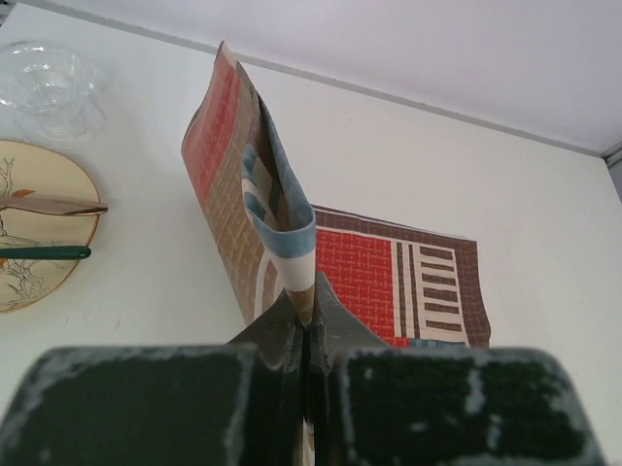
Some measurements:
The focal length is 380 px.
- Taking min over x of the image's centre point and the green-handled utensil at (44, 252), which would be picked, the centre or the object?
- The object.
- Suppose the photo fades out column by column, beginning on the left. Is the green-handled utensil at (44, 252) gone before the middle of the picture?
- Yes.
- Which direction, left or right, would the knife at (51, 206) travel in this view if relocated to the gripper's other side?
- Right.
